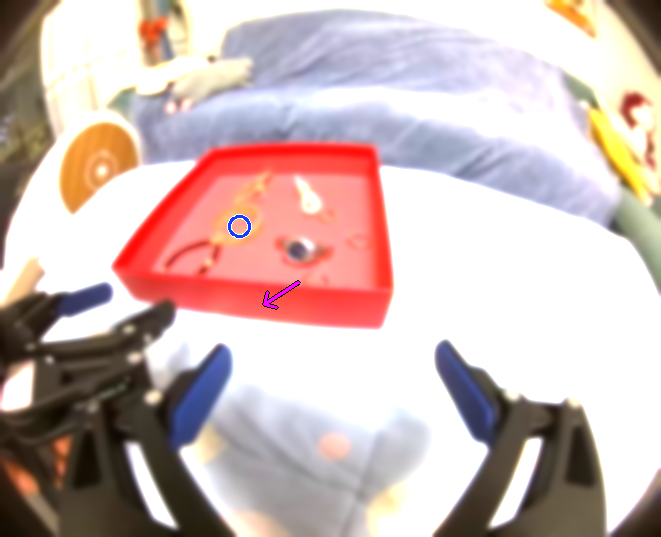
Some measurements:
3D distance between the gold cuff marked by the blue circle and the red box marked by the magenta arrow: 0.134 meters.
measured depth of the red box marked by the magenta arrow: 0.170 meters.
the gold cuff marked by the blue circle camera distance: 0.268 meters.
